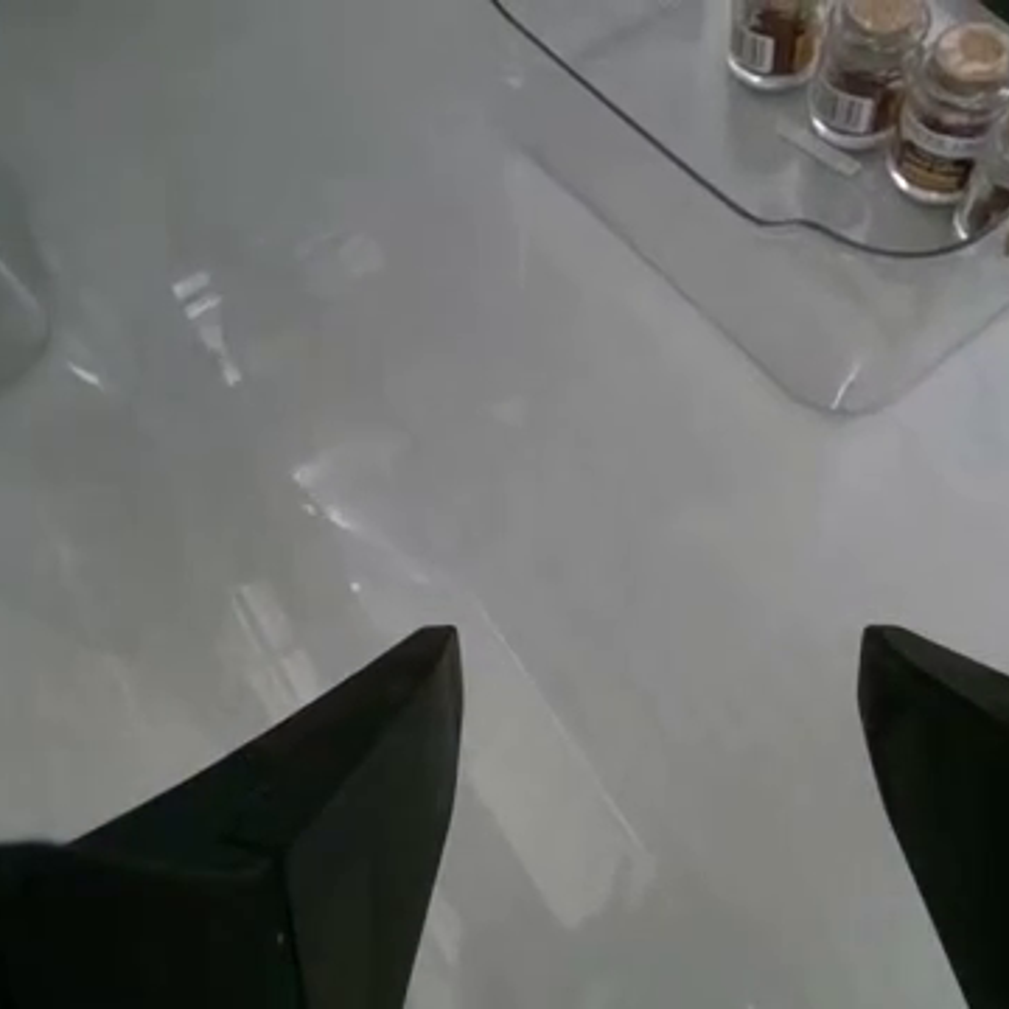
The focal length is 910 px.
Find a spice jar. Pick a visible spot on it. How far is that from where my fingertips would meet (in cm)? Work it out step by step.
Where the fingertips would meet: pixel (675, 663), depth ≈ 10.9 cm
Spice jar: pixel (965, 85), depth ≈ 33.2 cm
Ahead = object depth - fingertip depth = 33.2 - 10.9 = 22.3 cm
Right of the fingertips ≈ 12.9 cm
Down from the fingertips ≈ -17.5 cm
Total distance = √(ahead² + right² + down²) = √(22.3² + 12.9² + (-17.5)²) = 31.1 cm
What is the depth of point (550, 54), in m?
0.437
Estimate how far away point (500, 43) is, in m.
0.453
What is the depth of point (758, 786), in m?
0.297
